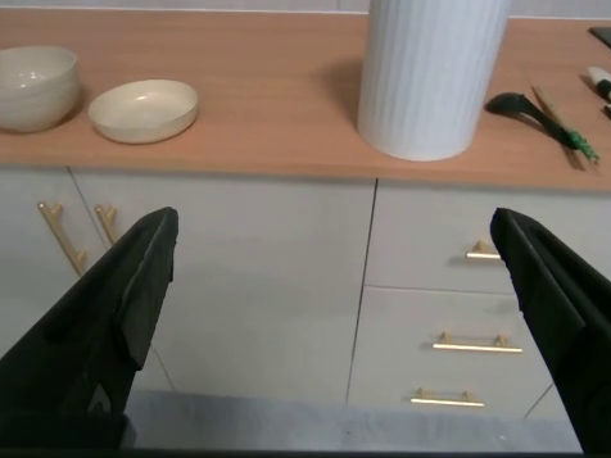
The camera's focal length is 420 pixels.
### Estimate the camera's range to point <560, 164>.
45.3 cm

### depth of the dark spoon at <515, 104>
51.0 cm

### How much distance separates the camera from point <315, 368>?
77.4 cm

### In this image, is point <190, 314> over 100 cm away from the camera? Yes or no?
no

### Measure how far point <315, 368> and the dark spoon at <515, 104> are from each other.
54.5 cm

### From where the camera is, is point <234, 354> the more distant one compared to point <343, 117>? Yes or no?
yes

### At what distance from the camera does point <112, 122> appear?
49.6 cm

